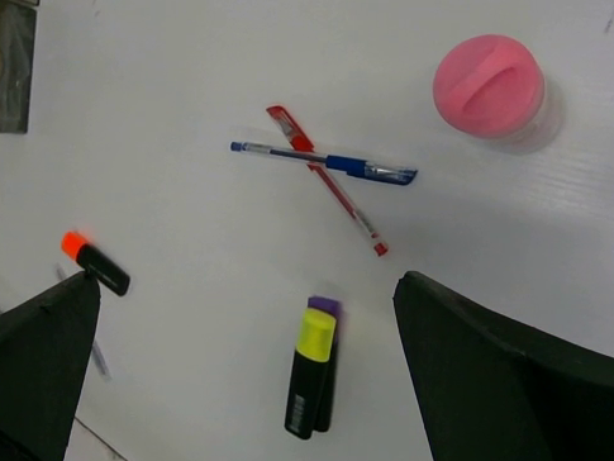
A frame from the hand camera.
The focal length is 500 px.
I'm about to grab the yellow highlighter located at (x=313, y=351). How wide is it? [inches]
It's about 1.0 inches across.

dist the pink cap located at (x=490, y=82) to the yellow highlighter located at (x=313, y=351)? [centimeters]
roughly 23.1 centimeters

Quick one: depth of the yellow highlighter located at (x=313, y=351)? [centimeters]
The yellow highlighter located at (x=313, y=351) sits about 36.3 centimeters away.

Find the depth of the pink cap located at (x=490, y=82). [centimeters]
The depth is 20.0 centimeters.

